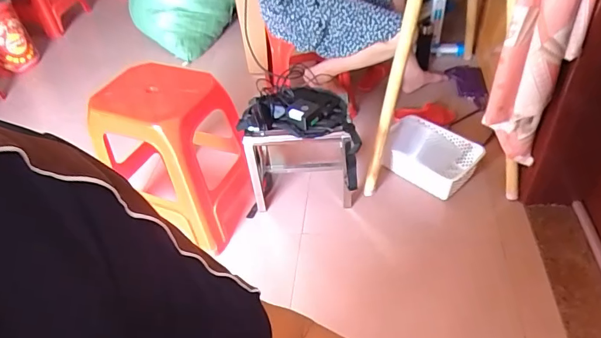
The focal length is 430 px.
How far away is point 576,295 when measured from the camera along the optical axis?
115.8 cm

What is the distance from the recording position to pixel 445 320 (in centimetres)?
125.8

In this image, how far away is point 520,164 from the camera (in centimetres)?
131.8

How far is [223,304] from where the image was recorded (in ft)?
0.885

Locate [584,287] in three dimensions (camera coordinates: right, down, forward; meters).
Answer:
(0.767, 0.319, 1.170)

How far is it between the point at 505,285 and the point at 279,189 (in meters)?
0.766

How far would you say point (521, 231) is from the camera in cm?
134.2

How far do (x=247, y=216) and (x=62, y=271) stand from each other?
127.9 centimetres

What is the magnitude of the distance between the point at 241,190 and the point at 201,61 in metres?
1.284

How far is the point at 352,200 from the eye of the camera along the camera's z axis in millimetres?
1494

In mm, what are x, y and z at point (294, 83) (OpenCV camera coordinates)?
(-19, -271, 1372)

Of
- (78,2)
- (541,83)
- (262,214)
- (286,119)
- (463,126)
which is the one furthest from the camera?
(78,2)

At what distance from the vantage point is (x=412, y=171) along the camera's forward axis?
148.6cm

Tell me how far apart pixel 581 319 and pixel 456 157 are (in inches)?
24.09

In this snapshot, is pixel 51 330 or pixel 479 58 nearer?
pixel 51 330

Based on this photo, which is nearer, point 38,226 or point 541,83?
point 38,226

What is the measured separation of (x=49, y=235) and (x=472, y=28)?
222.6 centimetres

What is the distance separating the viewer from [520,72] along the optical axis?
112.4 centimetres

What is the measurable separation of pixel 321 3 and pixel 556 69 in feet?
2.329

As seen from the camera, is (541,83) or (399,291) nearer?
(541,83)

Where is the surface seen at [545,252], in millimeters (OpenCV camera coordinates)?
(740, 253, 1309)

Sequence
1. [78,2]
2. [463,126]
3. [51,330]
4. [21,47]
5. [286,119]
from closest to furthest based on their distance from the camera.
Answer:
[51,330]
[286,119]
[463,126]
[21,47]
[78,2]

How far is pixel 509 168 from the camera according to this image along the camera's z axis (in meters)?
1.374
